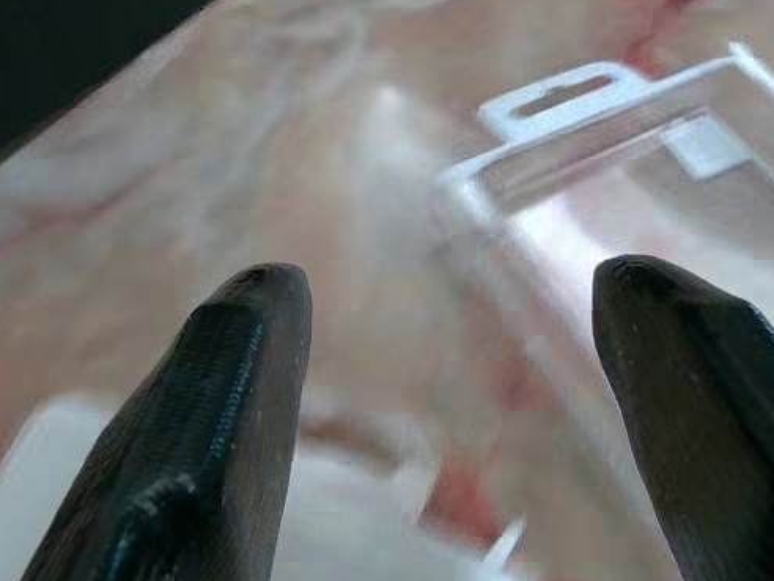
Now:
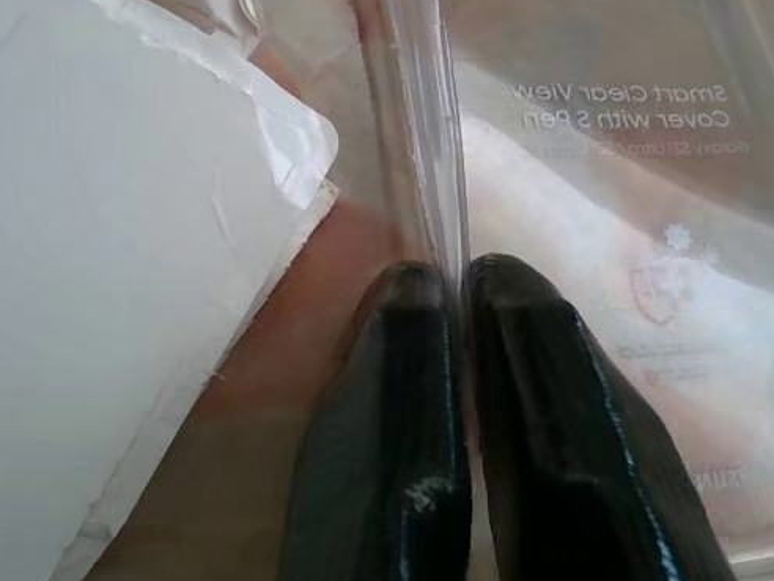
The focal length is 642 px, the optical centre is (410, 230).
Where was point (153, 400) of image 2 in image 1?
out of view
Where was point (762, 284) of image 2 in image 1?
out of view
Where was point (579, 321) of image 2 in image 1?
on the gripper
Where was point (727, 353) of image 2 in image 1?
out of view
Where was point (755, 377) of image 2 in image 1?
out of view
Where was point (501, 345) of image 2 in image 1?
on the gripper
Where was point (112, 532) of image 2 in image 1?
out of view
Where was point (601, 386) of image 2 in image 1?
on the gripper
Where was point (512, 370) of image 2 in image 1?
on the gripper
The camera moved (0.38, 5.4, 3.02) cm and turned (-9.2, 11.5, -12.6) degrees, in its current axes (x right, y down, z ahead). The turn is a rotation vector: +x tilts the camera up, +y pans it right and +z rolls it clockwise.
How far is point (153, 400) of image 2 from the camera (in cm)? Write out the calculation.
In image 1: out of view, so can't triangulate
Depth by eye ≈ 8.4 cm
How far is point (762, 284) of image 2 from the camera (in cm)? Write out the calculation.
In image 1: out of view, so can't triangulate
Depth by eye ≈ 11.8 cm
